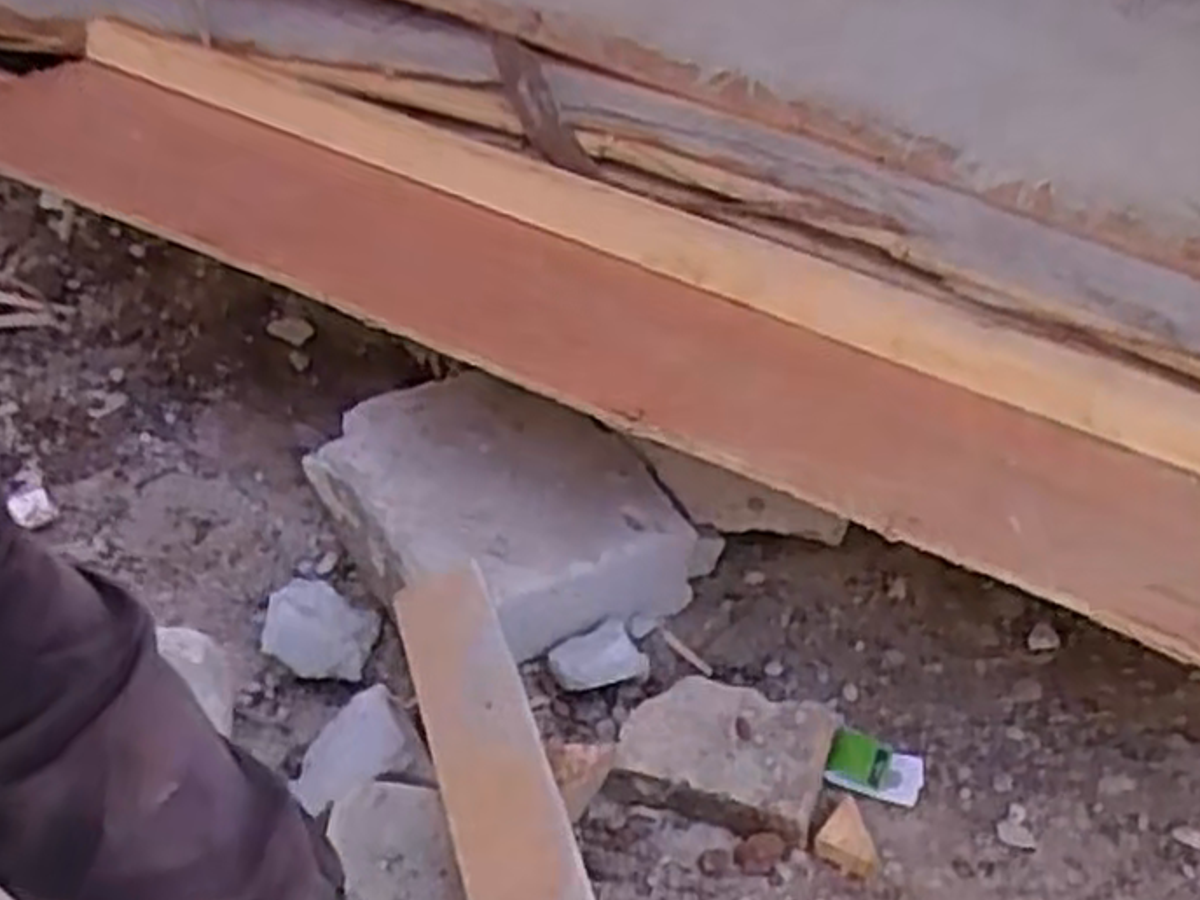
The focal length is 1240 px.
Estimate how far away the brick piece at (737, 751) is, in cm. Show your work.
Edges: (620, 727), (822, 778)
Real size ≈ 12.7 cm
Apparent size = √((822 - 620)² + (778 - 727)²) = 208 px
Distance = focal length · real size / apparent size = 1240 · 12.7 / 208 = 75.7 cm
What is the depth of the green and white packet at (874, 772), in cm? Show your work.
Edges: (828, 753), (924, 785)
Real size ≈ 6.4 cm
Apparent size = √((924 - 828)² + (785 - 753)²) = 101 px
Distance = focal length · real size / apparent size = 1240 · 6.4 / 101 = 78.6 cm
